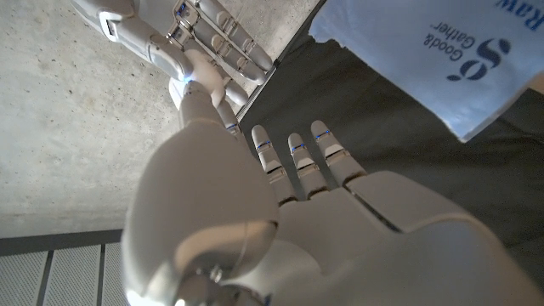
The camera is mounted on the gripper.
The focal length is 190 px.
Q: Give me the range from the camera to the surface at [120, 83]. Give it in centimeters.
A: ~63.7 cm.
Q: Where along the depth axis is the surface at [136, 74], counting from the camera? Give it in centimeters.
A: ~64.0 cm.
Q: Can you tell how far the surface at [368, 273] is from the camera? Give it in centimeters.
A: ~5.1 cm.
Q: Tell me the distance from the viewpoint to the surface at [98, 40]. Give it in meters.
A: ~0.544 m.
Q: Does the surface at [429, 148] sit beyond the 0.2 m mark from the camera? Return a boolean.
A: True
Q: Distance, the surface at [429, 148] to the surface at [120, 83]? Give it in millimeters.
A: ~896 mm.
